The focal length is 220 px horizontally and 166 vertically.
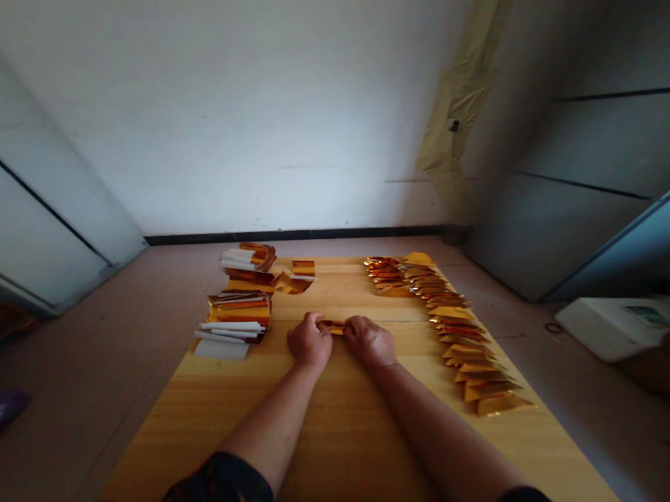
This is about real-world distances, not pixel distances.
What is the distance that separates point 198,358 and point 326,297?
301 millimetres

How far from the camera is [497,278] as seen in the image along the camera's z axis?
1459 mm

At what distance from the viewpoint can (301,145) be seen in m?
1.369

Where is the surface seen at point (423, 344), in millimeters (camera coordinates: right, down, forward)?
(170, 240, 440)

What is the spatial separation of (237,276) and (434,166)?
1.481m

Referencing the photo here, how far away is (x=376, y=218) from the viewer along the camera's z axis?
1716mm

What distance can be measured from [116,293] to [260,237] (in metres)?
1.018

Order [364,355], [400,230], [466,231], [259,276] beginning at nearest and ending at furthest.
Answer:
[364,355] → [259,276] → [466,231] → [400,230]

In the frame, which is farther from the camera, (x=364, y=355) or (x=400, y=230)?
(x=400, y=230)

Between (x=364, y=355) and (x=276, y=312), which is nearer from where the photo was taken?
(x=364, y=355)

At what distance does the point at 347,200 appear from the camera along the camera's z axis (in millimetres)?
1618

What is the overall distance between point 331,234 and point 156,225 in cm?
137.1

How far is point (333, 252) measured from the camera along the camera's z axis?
1.503 m

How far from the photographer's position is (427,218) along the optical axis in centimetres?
174.3

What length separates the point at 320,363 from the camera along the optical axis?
35.8cm

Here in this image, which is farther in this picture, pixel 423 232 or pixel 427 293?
pixel 423 232

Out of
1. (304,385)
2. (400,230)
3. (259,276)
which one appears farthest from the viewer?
(400,230)

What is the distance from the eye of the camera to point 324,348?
1.247 feet

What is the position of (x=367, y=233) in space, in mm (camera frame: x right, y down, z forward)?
(267, -198, 1868)

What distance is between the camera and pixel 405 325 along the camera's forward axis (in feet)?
1.579

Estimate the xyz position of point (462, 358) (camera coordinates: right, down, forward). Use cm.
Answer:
(22.7, 25.6, 41.3)

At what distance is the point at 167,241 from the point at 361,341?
2.026 meters

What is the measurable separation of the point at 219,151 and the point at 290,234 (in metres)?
0.878
